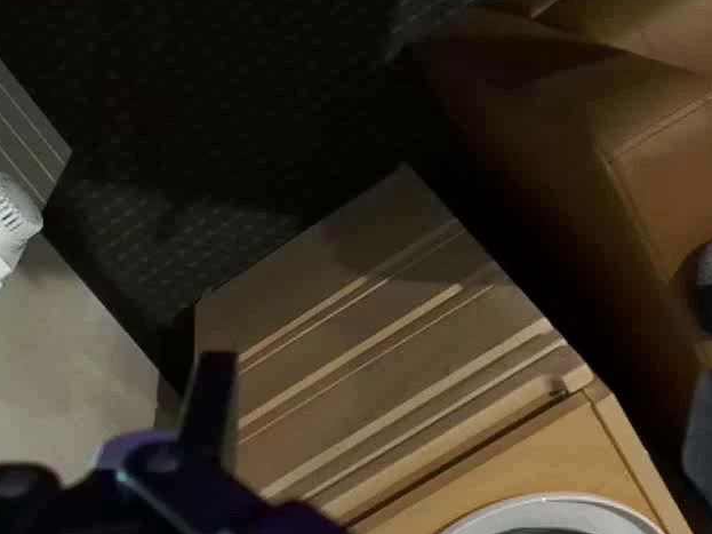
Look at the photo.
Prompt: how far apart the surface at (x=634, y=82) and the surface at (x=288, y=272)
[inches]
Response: Approximately 26.5 inches.

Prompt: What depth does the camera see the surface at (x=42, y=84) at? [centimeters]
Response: 122.6 centimeters from the camera.

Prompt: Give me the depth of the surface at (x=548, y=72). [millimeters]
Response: I'd say 787 millimeters.

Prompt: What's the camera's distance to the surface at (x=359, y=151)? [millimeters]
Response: 1335 millimeters from the camera.

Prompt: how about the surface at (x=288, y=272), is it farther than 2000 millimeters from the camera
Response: no

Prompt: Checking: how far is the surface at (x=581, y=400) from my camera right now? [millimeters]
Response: 679 millimeters or so.

